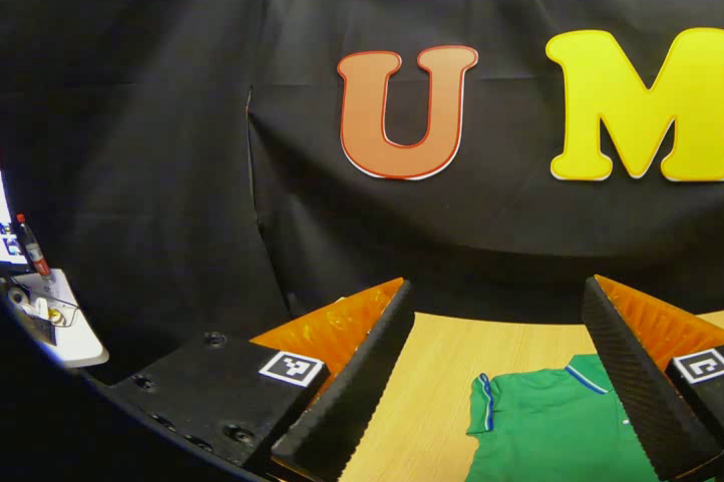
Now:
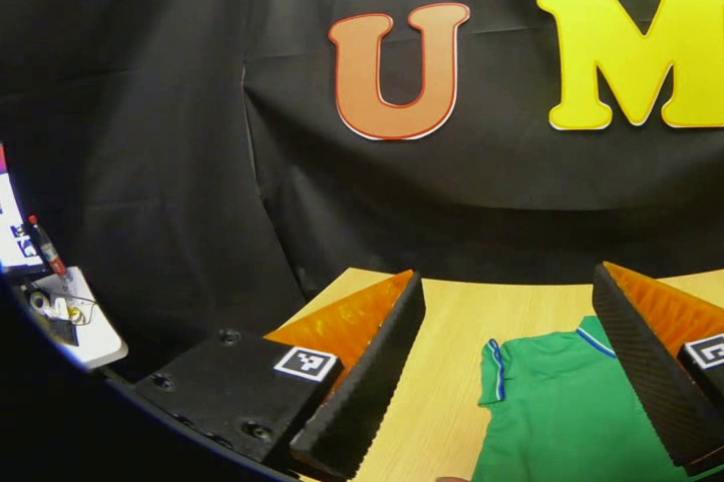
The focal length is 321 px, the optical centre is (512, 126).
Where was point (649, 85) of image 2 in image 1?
[650, 139]
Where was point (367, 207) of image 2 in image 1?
[364, 241]
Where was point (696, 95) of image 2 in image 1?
[695, 150]
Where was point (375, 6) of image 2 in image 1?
[385, 43]
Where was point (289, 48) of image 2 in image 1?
[296, 78]
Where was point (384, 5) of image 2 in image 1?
[394, 42]
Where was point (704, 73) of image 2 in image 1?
[704, 129]
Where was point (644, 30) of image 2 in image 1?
[648, 85]
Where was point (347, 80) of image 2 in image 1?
[353, 116]
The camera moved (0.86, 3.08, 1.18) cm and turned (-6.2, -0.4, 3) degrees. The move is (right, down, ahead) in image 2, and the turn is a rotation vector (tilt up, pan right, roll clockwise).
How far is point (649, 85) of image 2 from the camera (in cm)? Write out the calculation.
In image 1: (650, 139)
Lens distortion: too large to triangulate
Depth ≈ 45.2 cm
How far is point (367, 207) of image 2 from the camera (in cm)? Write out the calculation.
In image 1: (364, 241)
Lens distortion: too large to triangulate
Depth ≈ 57.0 cm
